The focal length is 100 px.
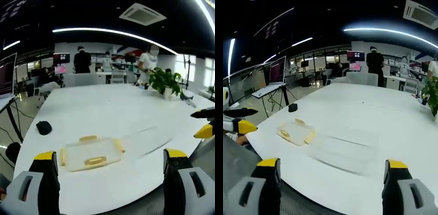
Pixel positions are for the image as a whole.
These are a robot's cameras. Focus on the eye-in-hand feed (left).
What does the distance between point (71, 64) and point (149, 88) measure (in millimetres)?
4338

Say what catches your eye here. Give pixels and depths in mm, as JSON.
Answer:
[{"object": "bench", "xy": [112, 112], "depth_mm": 529}]

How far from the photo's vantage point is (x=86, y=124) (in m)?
0.41

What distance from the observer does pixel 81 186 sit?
0.17 m

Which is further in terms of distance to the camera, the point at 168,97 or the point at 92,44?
the point at 92,44

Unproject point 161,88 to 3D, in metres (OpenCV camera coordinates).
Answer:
(0.505, -0.186, 0.786)

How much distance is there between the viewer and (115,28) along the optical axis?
114.65 inches

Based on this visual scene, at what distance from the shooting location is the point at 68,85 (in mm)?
1128

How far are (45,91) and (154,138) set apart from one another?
262.3 cm

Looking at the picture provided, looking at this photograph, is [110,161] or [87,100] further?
[87,100]

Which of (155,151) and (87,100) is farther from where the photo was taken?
(87,100)

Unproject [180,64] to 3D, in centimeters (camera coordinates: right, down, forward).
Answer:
(425.5, -256.3, 393.3)

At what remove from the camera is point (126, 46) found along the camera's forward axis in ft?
15.68

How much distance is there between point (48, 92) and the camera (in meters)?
2.20

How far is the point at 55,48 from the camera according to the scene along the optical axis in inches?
142.36

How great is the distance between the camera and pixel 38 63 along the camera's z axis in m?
3.74

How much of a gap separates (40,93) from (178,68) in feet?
21.70

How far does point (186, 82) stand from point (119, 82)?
2170 mm
